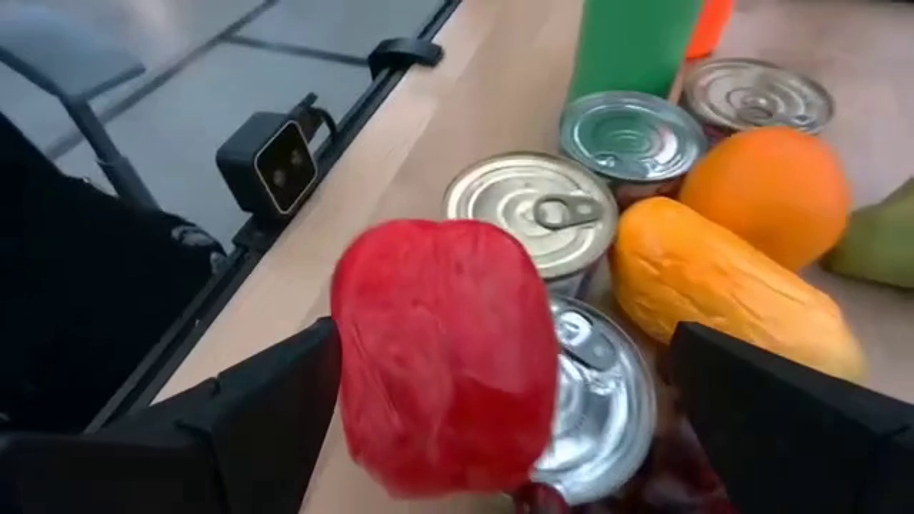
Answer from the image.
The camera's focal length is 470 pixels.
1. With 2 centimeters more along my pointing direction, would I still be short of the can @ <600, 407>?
Yep.
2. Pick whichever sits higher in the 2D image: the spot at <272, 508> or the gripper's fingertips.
In the 2D image, the gripper's fingertips appear higher than the spot at <272, 508>.
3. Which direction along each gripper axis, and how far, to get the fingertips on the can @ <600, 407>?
You'd move 4.3 centimeters to the right, 5.8 centimeters down and 4.9 centimeters forward.
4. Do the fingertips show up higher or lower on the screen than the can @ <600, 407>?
In the picture, the fingertips appear higher than the can @ <600, 407>.
